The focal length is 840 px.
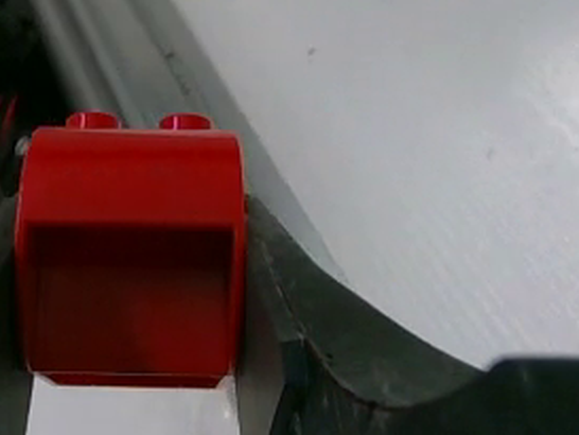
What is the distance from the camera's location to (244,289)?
0.377 ft

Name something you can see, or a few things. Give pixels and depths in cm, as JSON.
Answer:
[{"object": "red lego", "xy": [130, 253], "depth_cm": 11.8}]

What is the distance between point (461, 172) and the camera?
0.336 m

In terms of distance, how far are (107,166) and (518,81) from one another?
9.76 inches

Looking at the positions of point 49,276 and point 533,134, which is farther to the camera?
point 533,134

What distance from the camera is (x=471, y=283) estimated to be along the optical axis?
0.323 meters

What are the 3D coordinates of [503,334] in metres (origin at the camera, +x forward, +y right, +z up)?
(0.312, 0.073, -0.040)

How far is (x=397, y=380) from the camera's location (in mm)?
74

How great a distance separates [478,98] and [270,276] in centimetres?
25.4

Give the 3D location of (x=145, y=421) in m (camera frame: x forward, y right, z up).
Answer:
(0.382, -0.065, -0.091)

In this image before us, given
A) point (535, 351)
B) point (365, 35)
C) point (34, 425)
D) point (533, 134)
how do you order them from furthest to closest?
point (34, 425)
point (365, 35)
point (533, 134)
point (535, 351)

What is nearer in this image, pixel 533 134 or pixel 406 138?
pixel 533 134

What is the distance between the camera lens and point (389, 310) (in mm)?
338

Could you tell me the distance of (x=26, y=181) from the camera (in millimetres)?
115

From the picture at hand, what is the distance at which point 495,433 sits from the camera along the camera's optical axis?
0.130 feet

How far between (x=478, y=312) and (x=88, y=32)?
1.009 feet

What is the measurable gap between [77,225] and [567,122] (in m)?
0.245

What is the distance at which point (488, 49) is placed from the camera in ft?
1.125
